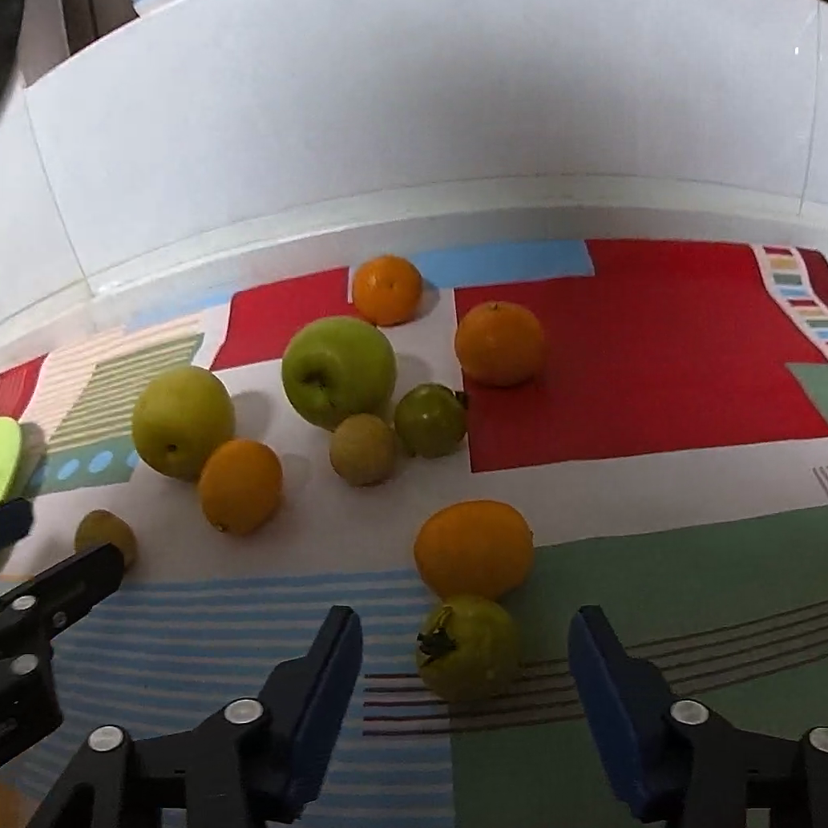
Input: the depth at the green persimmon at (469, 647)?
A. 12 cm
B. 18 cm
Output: A. 12 cm
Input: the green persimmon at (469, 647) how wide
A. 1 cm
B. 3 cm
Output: B. 3 cm
